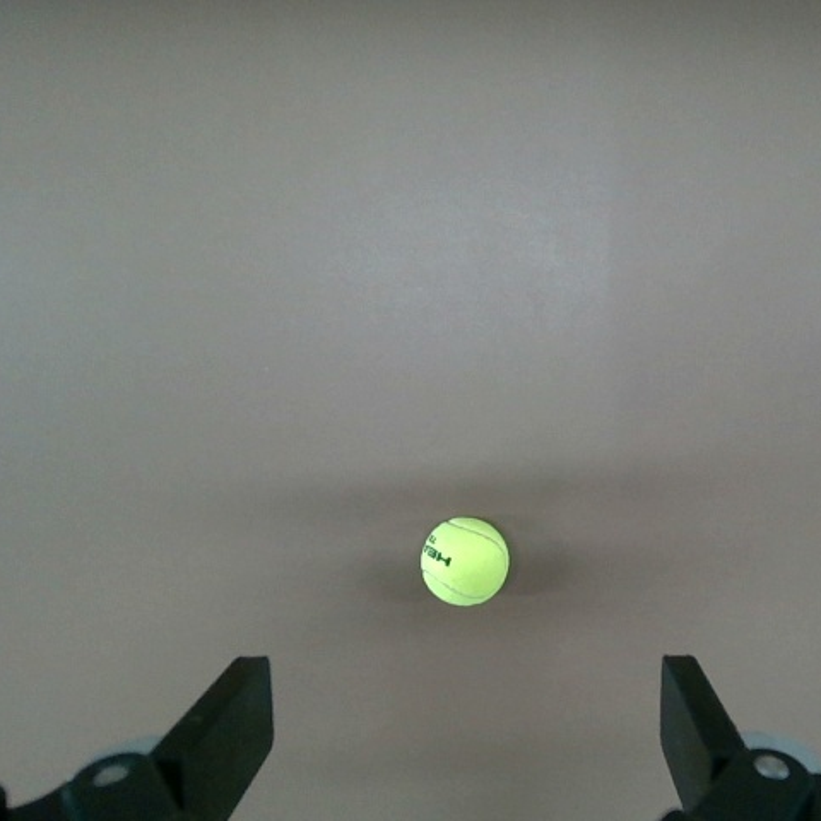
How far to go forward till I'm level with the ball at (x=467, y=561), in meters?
0.304 m.
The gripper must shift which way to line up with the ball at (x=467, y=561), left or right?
Left.
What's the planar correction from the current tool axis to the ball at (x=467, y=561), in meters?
Left by 0.020 m / down by 0.067 m.
